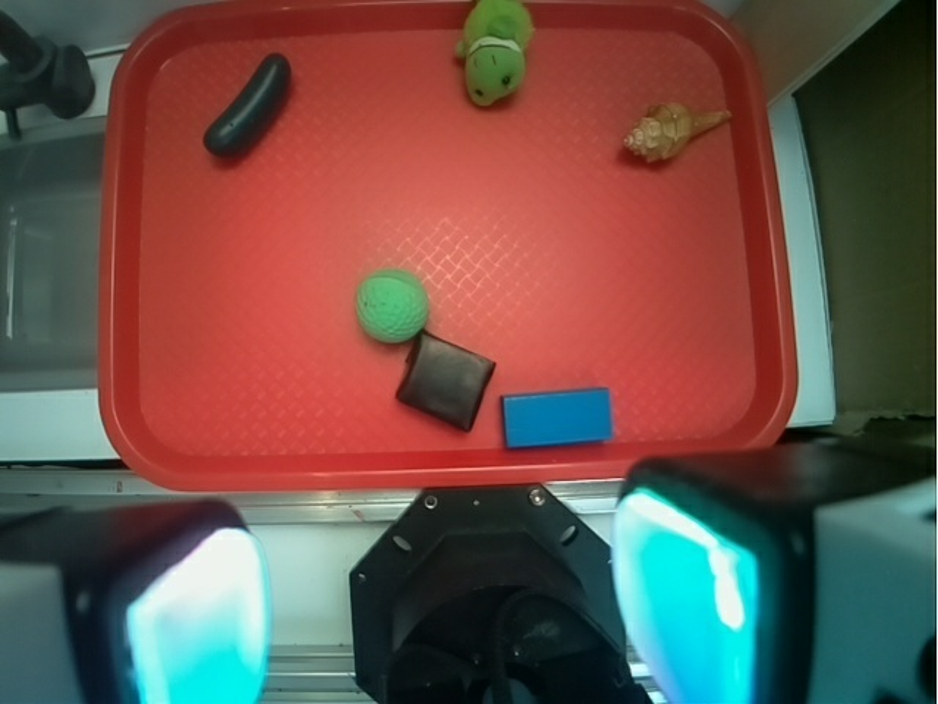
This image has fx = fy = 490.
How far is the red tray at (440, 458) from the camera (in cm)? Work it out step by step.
Actual size ≈ 40.4 cm
Opposite edges: (101, 245), (784, 245)
Size in pixels = 784 - 101 = 683 px
Distance = focal length * actual size / size in pixels = 490 * 40.4 / 683 = 29.0 cm
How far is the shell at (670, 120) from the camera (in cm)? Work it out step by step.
Actual size ≈ 2.7 cm
Opposite edges: (660, 105), (686, 143)
Size in pixels = sqrt((686 - 660)^2 + (143 - 105)^2) = 46 px
Distance = focal length * actual size / size in pixels = 490 * 2.7 / 46 = 28.8 cm
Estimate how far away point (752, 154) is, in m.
0.285
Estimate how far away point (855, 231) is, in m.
0.274
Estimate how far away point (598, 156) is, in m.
0.295
